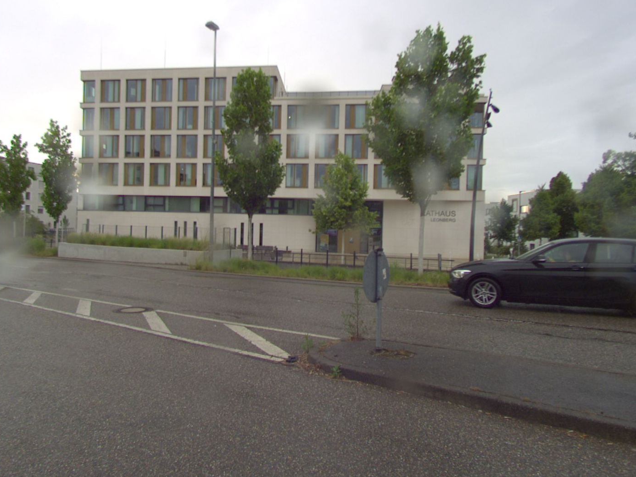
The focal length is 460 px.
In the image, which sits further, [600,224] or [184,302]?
[600,224]

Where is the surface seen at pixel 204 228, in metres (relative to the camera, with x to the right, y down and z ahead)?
(-13.31, -1.15, 52.09)

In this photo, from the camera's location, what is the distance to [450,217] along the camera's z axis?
5154 cm

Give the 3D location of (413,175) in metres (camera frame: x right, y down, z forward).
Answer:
(2.98, -1.96, 14.84)

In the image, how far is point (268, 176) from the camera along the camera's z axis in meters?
18.4

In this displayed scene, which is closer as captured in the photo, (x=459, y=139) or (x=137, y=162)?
(x=459, y=139)

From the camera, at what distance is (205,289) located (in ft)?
39.7

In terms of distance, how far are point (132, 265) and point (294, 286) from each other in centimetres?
991

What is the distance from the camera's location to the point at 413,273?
15262mm

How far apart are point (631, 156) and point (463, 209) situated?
2221 centimetres

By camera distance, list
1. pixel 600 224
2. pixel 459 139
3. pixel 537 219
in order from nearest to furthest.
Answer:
pixel 459 139 < pixel 600 224 < pixel 537 219

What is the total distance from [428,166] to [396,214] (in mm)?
38462

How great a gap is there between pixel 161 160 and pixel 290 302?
46366 millimetres

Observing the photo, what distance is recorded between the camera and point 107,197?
52.3m

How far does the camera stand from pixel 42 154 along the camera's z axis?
2374 centimetres

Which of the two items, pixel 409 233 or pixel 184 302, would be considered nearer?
pixel 184 302

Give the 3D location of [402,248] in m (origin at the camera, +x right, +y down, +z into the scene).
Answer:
(9.42, 1.08, 52.78)

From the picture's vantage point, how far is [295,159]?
5129 cm

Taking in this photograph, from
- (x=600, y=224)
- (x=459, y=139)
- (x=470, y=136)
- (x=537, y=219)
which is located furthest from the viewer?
(x=537, y=219)

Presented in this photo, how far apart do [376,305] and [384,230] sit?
4394cm

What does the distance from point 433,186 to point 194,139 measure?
137ft

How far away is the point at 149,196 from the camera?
51820mm

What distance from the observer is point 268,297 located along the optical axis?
10.8m
